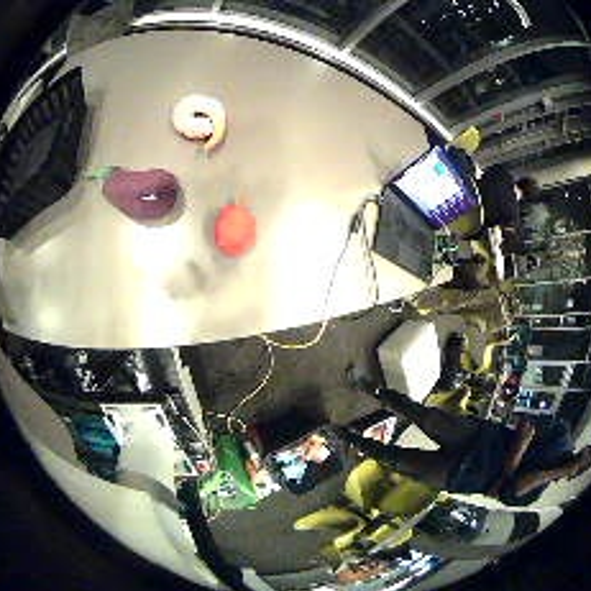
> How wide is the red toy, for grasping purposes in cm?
approximately 6.8 cm
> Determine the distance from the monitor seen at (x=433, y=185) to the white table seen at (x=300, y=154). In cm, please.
approximately 47.3 cm
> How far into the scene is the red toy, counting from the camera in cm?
approximately 31.2 cm
